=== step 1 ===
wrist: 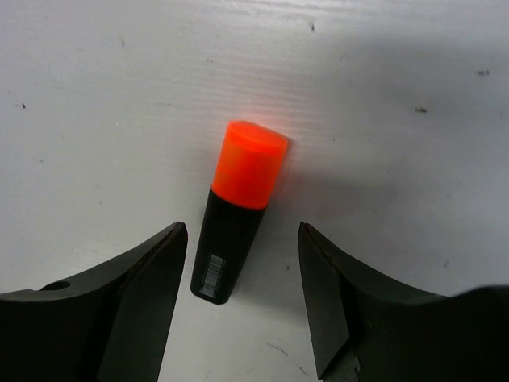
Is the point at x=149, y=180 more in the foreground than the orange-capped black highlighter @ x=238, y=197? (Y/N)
N
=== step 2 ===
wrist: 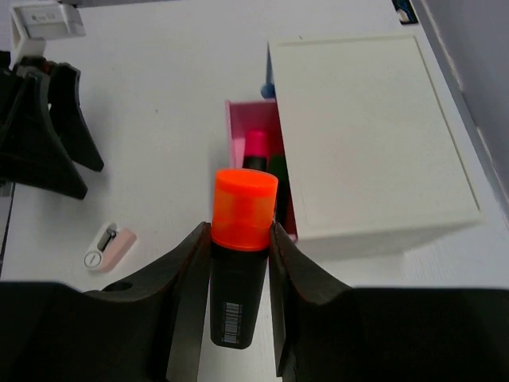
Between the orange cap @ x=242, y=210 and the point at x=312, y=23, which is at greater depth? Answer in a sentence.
Seen from the camera, of the orange cap @ x=242, y=210 and the point at x=312, y=23 the further one is the point at x=312, y=23.
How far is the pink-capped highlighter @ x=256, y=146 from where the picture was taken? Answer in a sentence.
In camera coordinates, the pink-capped highlighter @ x=256, y=146 has a depth of 14.1 inches.
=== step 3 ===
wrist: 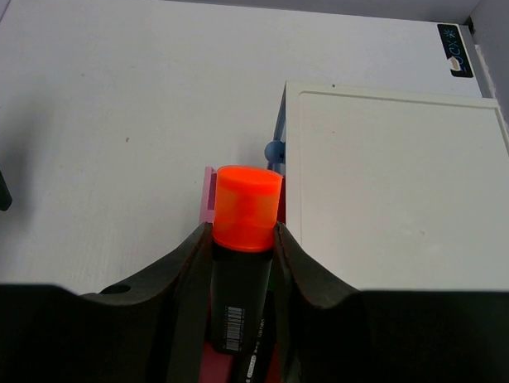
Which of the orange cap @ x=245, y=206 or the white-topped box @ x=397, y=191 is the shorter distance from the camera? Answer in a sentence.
The nearer to the camera, of the orange cap @ x=245, y=206 and the white-topped box @ x=397, y=191, is the orange cap.
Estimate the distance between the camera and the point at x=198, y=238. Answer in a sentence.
The distance between the lens and the point at x=198, y=238 is 4.8 inches.
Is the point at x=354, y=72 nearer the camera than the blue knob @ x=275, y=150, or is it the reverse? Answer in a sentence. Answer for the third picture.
Weighing the point at x=354, y=72 against the blue knob @ x=275, y=150 for camera distance, the nearer is the blue knob @ x=275, y=150.
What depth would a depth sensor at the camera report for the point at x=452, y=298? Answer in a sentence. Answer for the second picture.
The distance between the lens and the point at x=452, y=298 is 1.3 inches.
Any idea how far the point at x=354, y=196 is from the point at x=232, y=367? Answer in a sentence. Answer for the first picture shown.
Between the point at x=354, y=196 and the point at x=232, y=367, the distance is 6.2 inches.
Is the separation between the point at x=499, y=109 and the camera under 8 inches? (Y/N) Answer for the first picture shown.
Y
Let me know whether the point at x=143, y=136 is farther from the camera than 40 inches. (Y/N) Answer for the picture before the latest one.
N
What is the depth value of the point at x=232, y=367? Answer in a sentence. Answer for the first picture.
The range from the camera to the point at x=232, y=367 is 8.7 inches.
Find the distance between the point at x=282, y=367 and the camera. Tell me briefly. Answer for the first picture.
The depth of the point at x=282, y=367 is 8.1 inches.
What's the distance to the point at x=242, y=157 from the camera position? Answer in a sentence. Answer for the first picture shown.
Relative to the camera, the point at x=242, y=157 sits at a depth of 5.2 inches.
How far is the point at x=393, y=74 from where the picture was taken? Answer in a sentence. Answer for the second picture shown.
From where the picture was taken, the point at x=393, y=74 is about 13.2 inches away.
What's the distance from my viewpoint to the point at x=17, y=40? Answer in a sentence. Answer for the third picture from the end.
The camera sees the point at x=17, y=40 at a depth of 5.9 inches.
